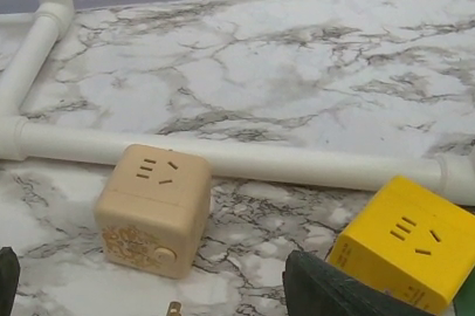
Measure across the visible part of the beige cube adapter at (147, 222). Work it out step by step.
Actual size ≈ 7.6 cm
Edges: (135, 269), (168, 150)
Size in the image = √((168 − 135)² + (269 − 150)²) = 123 px
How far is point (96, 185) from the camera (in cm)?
34.1
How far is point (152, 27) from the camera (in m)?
0.476
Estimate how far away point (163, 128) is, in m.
0.378
